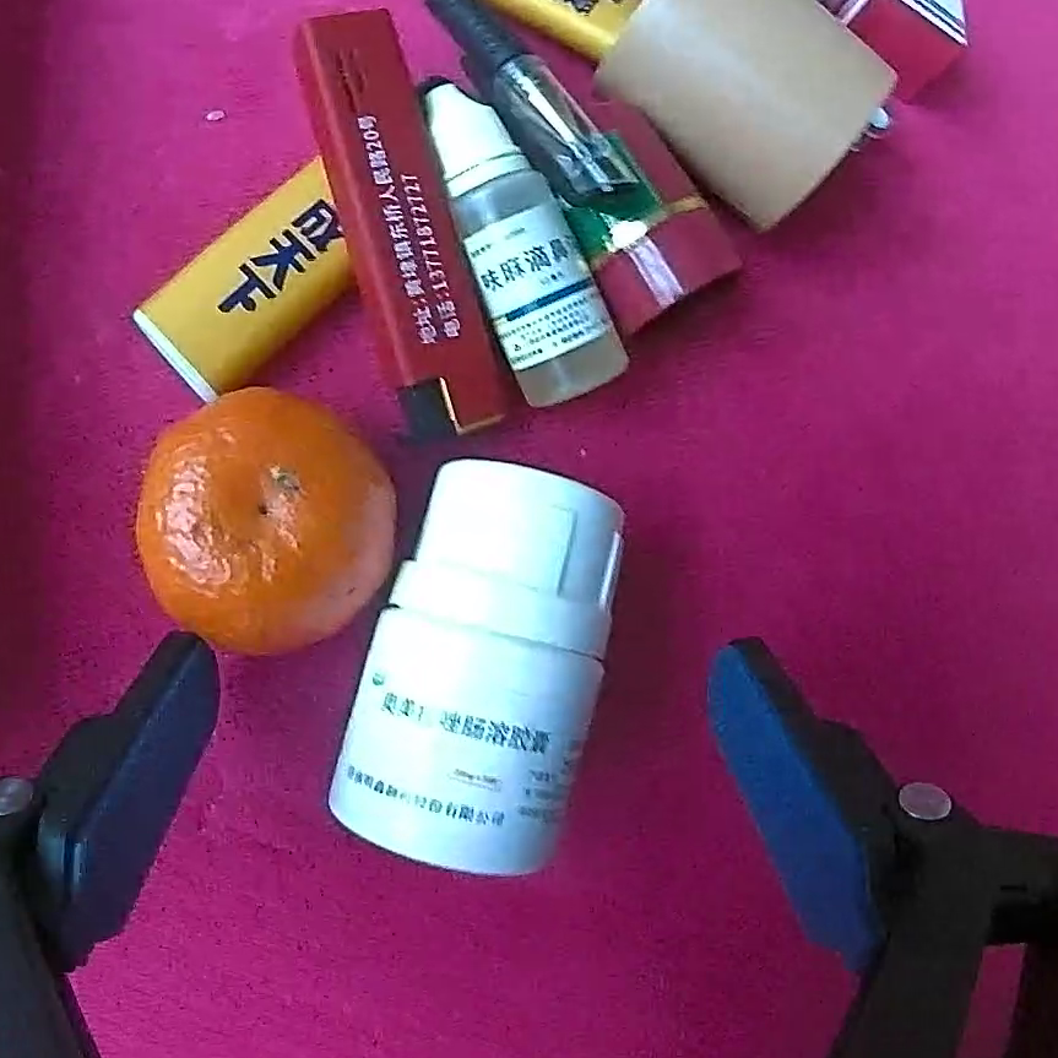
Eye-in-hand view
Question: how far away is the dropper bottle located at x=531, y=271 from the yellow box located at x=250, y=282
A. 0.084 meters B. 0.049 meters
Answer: B.

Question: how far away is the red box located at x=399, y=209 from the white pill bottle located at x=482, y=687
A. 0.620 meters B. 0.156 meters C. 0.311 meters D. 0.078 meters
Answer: D.

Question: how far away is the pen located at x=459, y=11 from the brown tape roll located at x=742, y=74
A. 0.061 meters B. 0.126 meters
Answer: A.

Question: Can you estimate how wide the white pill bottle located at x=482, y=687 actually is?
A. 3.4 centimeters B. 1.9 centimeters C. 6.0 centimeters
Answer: A.

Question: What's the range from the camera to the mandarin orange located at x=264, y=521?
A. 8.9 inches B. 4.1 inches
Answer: B.

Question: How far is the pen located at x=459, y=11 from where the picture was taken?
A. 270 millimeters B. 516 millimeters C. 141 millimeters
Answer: C.

